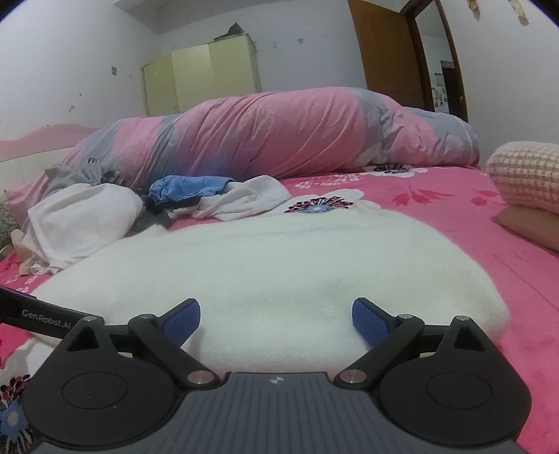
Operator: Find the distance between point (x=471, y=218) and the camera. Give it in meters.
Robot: about 0.324 m
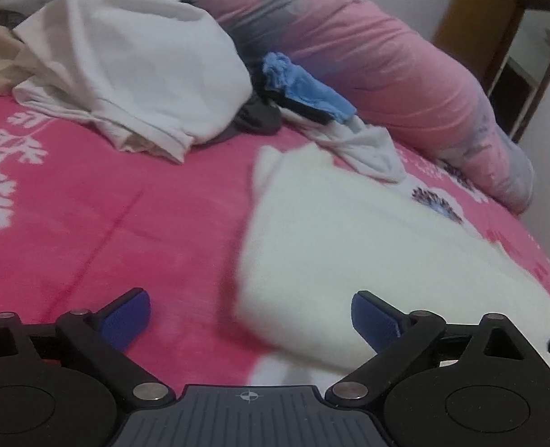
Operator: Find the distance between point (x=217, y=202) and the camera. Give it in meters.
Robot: about 0.272 m
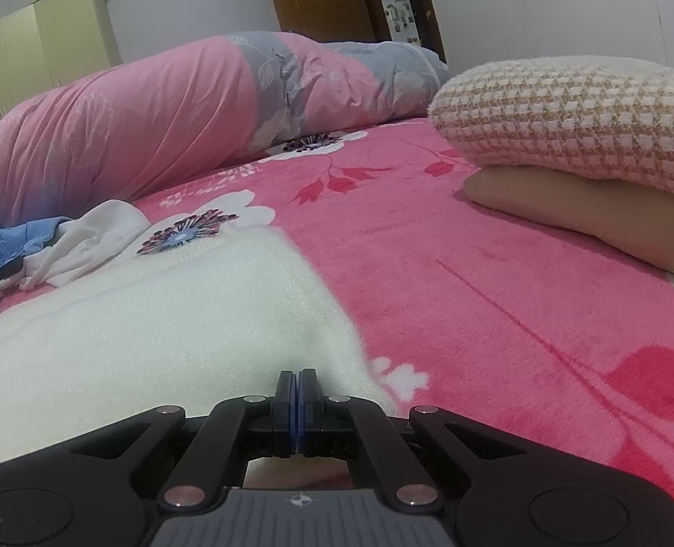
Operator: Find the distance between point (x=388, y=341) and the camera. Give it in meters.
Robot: about 0.196 m
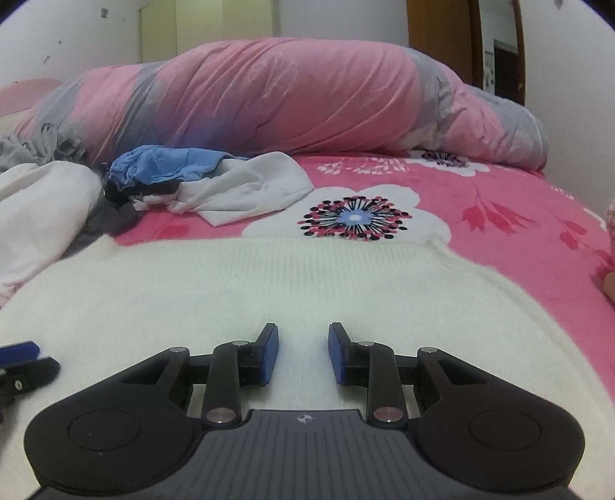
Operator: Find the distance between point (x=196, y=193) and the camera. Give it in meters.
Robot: about 0.375 m
